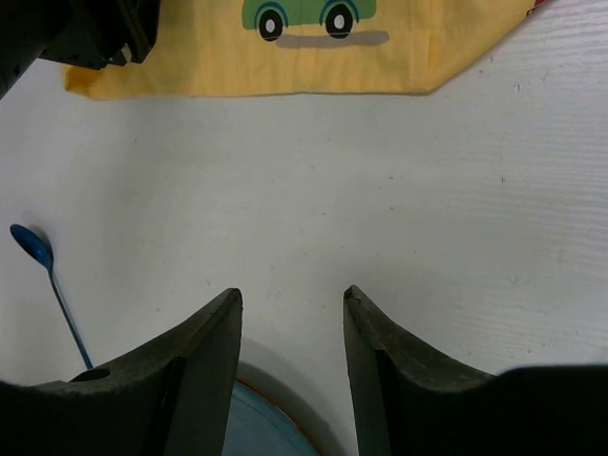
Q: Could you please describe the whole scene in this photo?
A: The photo looks down on a pale tabletop with a yellow cloth along the top edge, decorated with a green vehicle design with wheels. A blue spoon lies on the left, and part of a round, dark teal dish shows at the bottom. Dark gripper parts are visible along the bottom edge and in the upper left corner.
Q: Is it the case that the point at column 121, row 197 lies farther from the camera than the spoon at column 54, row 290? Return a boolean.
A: false
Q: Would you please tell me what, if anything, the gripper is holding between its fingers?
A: The gripper isn't holding anything between its fingers.
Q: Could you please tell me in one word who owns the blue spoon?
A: Unknown
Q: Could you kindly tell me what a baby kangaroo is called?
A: A joey
